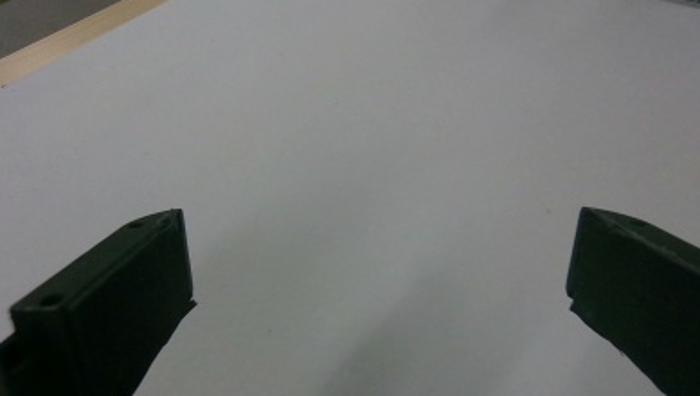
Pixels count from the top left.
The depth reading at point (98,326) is 61 mm.
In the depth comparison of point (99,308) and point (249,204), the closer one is point (99,308).
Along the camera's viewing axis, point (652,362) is 72 mm out.
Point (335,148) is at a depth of 223 mm.
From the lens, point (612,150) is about 205 mm away.
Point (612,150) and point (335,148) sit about 148 mm from each other.
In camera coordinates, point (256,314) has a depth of 169 mm.
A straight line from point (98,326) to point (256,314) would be 112 mm long.
